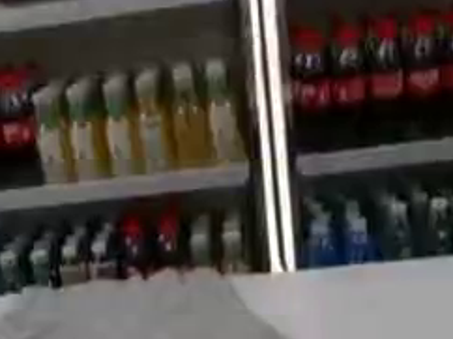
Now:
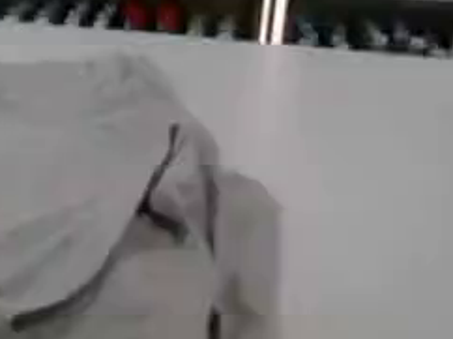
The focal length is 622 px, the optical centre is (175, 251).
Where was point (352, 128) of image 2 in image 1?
out of view
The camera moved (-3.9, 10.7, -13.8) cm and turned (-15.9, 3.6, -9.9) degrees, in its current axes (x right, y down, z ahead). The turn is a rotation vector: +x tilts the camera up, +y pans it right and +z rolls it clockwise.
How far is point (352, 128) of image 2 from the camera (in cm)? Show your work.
Match in image 1: out of view, so can't triangulate
Estimated depth ≈ 51.0 cm
